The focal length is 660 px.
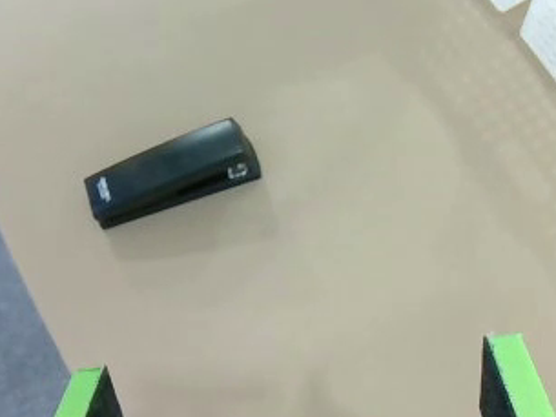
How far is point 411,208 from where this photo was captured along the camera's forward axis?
46.5 cm

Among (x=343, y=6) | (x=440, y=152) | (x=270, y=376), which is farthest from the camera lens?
(x=343, y=6)

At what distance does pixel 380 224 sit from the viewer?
0.462 metres

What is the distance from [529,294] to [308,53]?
244mm

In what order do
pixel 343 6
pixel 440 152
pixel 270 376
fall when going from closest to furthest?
pixel 270 376 < pixel 440 152 < pixel 343 6

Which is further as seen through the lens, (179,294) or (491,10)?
(491,10)

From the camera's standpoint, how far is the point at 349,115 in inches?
19.05

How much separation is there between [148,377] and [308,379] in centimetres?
10.9

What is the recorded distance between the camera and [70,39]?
0.502m

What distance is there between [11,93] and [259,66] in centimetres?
19.8

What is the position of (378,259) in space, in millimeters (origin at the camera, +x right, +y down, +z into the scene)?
(70, 36, 456)

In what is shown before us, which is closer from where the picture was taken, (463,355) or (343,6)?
(463,355)

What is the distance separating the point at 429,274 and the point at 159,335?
19.1 cm

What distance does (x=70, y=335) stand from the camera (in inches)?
17.38

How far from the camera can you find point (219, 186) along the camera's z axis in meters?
0.460

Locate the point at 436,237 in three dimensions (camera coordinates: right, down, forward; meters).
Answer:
(0.112, 0.021, 0.460)

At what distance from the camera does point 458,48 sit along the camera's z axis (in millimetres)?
499

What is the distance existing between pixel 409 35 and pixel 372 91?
0.194ft

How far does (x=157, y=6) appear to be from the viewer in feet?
1.672

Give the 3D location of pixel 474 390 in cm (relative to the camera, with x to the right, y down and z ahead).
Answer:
(13.6, 12.6, 43.1)

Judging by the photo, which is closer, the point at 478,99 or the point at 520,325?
the point at 520,325

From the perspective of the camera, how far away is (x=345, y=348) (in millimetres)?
440

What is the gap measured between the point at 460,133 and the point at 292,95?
129 millimetres
